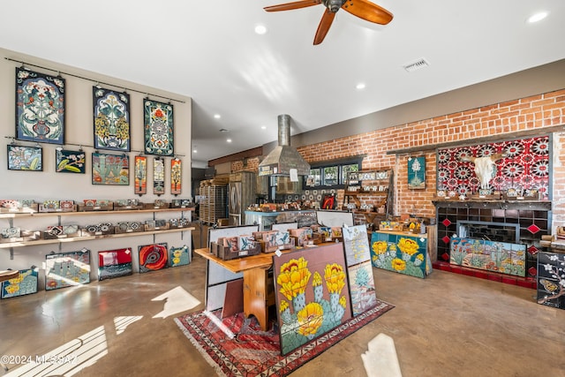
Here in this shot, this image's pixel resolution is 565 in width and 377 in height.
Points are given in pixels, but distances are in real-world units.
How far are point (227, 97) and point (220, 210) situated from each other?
466cm

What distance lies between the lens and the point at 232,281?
2.76m

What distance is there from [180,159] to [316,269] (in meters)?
3.63

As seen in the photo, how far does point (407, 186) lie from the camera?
481 centimetres

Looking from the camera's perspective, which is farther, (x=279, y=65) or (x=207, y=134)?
(x=207, y=134)

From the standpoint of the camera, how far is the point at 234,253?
2.18 metres

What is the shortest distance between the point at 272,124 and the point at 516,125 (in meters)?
4.82

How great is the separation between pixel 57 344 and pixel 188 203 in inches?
111

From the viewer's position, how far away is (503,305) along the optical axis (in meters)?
2.86

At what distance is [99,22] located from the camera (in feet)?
9.40

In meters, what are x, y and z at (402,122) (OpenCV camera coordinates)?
(2.42, -1.34, 4.87)

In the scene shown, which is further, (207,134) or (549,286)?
(207,134)

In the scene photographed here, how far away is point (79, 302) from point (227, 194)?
5.93 metres

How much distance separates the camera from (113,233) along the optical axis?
3.88 metres

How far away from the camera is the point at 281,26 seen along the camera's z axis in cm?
289

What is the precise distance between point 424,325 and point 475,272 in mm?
2134

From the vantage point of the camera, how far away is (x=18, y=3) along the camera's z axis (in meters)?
2.59

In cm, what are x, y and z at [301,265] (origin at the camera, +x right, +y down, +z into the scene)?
(17, 69, 215)

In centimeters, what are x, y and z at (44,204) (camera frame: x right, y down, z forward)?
(-335, 22, 340)

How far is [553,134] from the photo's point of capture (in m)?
3.34

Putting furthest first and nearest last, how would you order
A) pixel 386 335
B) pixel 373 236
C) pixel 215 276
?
pixel 373 236
pixel 215 276
pixel 386 335

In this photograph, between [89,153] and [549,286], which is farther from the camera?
[89,153]

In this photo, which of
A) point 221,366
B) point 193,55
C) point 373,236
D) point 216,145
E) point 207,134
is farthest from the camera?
point 216,145
